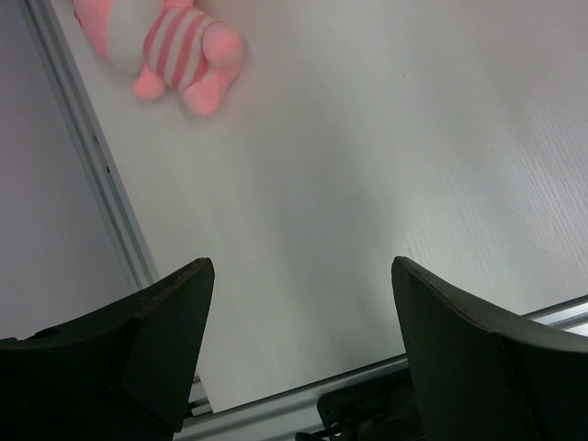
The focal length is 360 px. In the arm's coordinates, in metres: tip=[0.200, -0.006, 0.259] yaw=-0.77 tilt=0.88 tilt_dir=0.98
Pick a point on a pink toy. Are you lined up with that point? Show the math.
Pink toy: pixel (166, 40)
Where the gripper would land, going straight down: (351, 237)
Error right in the image ≈ -0.167 m
Error up in the image ≈ 0.191 m
Image right, in the arm's axes = (cos(yaw), sin(yaw)) = (cos(-0.77), sin(-0.77)) = (0.718, -0.696)
Image up, in the arm's axes = (-sin(yaw), cos(yaw)) = (0.696, 0.718)
Move = error right * image right + error up * image up = -0.167 * (0.718, -0.696) + 0.191 * (0.696, 0.718) = (0.013, 0.253) m
New position = tip + move = (0.200, -0.006) + (0.013, 0.253) = (0.213, 0.247) m
Length of the move = sqrt(0.013^2 + 0.253^2) = 0.253 m
Lined up (within 0.02 m)? 0.253 >= 0.02, so no
